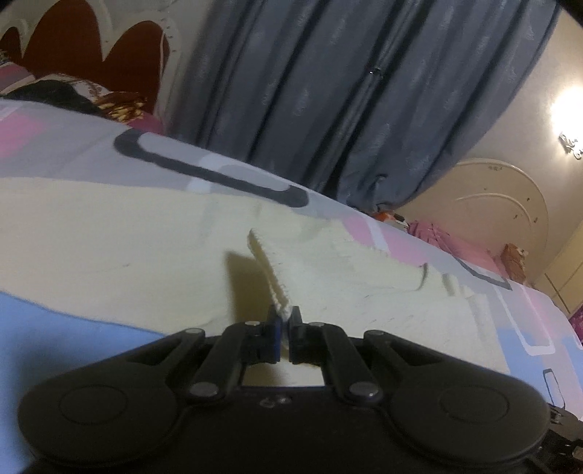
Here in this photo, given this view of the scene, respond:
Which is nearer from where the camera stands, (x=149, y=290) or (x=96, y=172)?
(x=149, y=290)

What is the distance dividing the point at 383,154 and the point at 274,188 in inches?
37.20

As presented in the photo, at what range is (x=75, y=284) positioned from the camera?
0.426ft

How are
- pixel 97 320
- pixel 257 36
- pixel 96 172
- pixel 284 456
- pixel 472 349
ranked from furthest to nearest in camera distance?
pixel 257 36
pixel 472 349
pixel 96 172
pixel 97 320
pixel 284 456

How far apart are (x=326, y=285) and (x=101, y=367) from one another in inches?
7.34

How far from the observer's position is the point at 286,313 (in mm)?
132

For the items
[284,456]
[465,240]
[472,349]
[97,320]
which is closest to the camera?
[284,456]

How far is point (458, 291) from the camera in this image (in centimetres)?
32.5

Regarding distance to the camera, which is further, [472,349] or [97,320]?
[472,349]

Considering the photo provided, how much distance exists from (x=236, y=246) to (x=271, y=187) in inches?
4.74

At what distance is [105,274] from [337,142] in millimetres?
1093

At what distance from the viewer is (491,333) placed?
28.8 cm

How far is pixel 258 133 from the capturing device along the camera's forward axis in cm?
103.1

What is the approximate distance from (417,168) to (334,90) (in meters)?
0.505

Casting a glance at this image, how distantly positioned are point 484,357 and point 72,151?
517mm

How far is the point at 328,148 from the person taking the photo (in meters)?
1.097

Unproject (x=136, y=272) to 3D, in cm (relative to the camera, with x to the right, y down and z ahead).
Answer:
(-9.6, 1.5, 15.7)

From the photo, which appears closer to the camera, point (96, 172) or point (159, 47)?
point (96, 172)

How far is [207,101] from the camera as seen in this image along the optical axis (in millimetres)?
921

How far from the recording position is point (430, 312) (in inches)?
10.32

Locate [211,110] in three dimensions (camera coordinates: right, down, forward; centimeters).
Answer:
(-28.6, -54.2, 93.6)

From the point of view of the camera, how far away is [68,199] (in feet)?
0.542

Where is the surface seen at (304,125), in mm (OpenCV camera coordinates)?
(79, -512, 1039)
